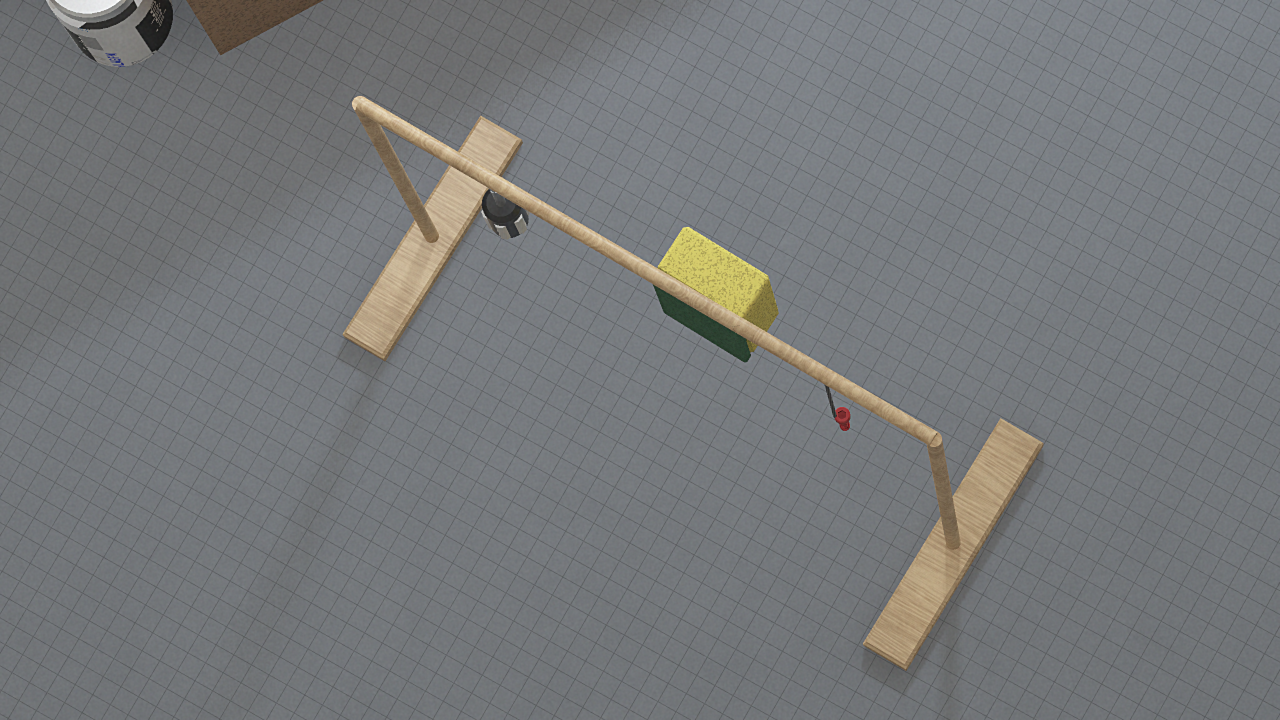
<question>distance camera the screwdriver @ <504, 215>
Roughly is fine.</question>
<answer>It's roughly 3.1 m from the lens.</answer>
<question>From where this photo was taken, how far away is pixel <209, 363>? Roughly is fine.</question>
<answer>The camera is 3.4 m from pixel <209, 363>.</answer>
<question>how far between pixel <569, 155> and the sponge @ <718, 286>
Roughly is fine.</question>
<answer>Looks like 0.4 m.</answer>
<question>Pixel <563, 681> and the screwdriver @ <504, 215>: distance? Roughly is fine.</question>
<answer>I get 0.3 m.</answer>
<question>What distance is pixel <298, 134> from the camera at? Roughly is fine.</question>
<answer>3.4 m or so.</answer>
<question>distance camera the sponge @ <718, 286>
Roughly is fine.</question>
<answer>Depth: 3.0 m.</answer>
